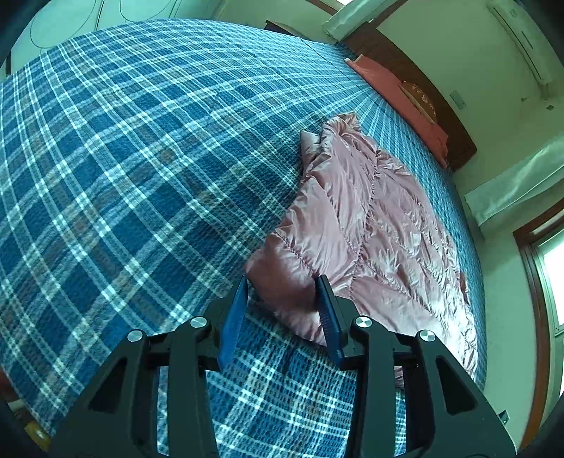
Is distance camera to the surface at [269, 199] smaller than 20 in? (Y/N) Y
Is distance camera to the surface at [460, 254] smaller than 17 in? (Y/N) N
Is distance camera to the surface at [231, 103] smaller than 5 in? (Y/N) N
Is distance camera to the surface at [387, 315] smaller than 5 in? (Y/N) N
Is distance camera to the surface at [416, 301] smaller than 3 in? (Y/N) N
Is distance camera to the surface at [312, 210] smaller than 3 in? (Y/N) N
